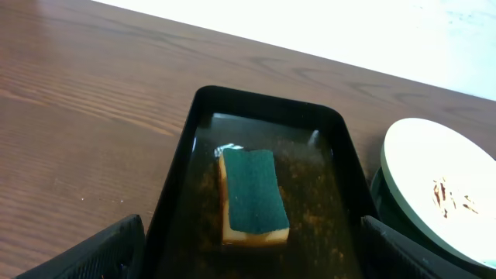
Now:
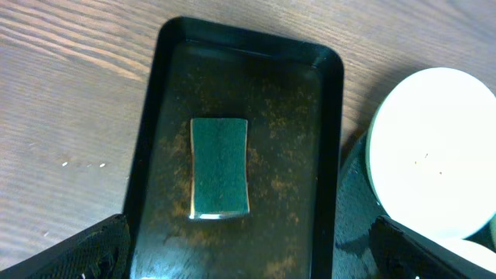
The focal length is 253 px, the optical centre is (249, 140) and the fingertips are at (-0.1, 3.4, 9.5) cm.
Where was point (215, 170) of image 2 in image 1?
[248, 192]
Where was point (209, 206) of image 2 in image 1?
[246, 223]
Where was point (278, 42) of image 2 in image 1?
[287, 105]
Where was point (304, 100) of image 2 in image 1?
[316, 151]
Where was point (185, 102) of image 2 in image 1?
[211, 149]
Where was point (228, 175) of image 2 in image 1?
[262, 196]
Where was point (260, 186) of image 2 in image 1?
[292, 220]
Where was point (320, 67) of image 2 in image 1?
[322, 127]
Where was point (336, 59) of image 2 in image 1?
[335, 113]
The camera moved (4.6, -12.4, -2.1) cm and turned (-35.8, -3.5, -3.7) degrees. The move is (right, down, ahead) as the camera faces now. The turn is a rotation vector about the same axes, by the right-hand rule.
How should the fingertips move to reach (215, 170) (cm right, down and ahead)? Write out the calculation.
Match in image 1: (248, 192)
Lens distortion: small
Corrected for the turn = (248, 192) rotated by (35.8, 3.5, 3.7) degrees = (266, 27)
Parallax in y = 27 − 170 = -143 px
Pixels from centre = 27 − 140 = -113 px
Depth = (focal length × move down − pixels from centre × move ahead) / parallax = (253 × (-12.4) − (-113) × (-2.1)) / (-143) = (-3137.2 − 237.3) / (-143) = -3374.5 / (-143) = 23.6 cm
Right of the camera = (x − centre x) × depth / focal length = (215 − 249) × 23.6 / 253 = -3.2 cm
Down from the camera = (y − centre y) × depth / focal length = (170 − 140) × 23.6 / 253 = 2.8 cm
Offset = (right, down, depth) − fingertips = (-3.2, 2.8, 23.6) − (-0.1, 3.4, 9.5) = (-3.1, -0.6, 14.1) cm
Is that point where the fingertips would close? no
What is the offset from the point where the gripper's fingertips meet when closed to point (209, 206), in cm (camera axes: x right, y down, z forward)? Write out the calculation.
Match in image 1: (246, 223)
Lens distortion: small
Corrected for the turn = (246, 223) rotated by (35.8, 3.5, 3.7) degrees = (262, 60)
Parallax in y = 60 − 206 = -146 px
Pixels from centre = 60 − 140 = -80 px
Depth = (focal length × move down − pixels from centre × move ahead) / parallax = (253 × (-12.4) − (-80) × (-2.1)) / (-146) = (-3137.2 − 168) / (-146) = -3305.2 / (-146) = 22.6 cm
Right of the camera = (x − centre x) × depth / focal length = (209 − 249) × 22.6 / 253 = -3.6 cm
Down from the camera = (y − centre y) × depth / focal length = (206 − 140) × 22.6 / 253 = 5.9 cm
Offset = (right, down, depth) − fingertips = (-3.6, 5.9, 22.6) − (-0.1, 3.4, 9.5) = (-3.5, 2.5, 13.1) cm
Is that point where the fingertips would close? no
